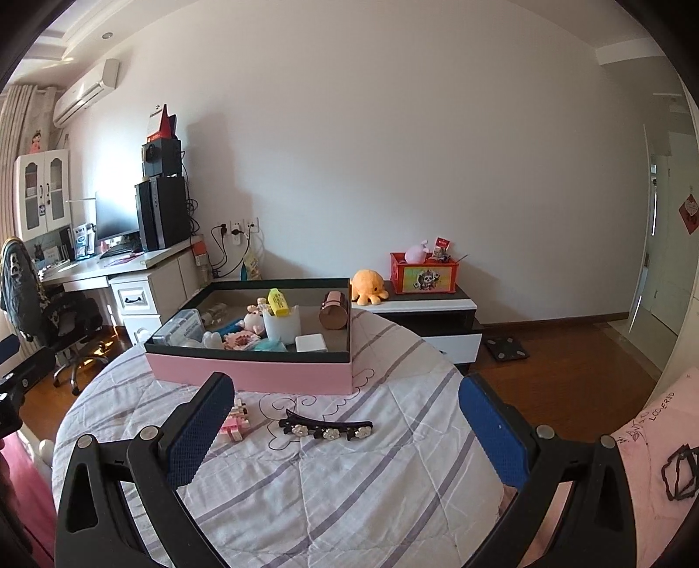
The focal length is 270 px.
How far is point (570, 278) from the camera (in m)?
1.511
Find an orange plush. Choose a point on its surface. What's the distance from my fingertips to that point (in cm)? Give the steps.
Where the fingertips would meet: pixel (346, 373), depth: about 12.9 cm
Orange plush: pixel (367, 282), depth: about 122.8 cm
Forward = object depth - fingertip depth = 122.8 - 12.9 = 109.9 cm
Right of the fingertips: about 10.5 cm
Down from the fingertips: about -11.2 cm
Distance = sqrt(forward^2 + right^2 + down^2) = sqrt(109.9^2 + 10.5^2 + (-11.2)^2) = 111.0 cm
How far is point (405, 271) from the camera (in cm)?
129.0
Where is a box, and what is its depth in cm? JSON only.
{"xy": [433, 277], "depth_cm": 129.8}
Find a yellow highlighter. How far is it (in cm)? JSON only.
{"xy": [278, 302], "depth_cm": 38.6}
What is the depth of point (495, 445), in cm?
6.9
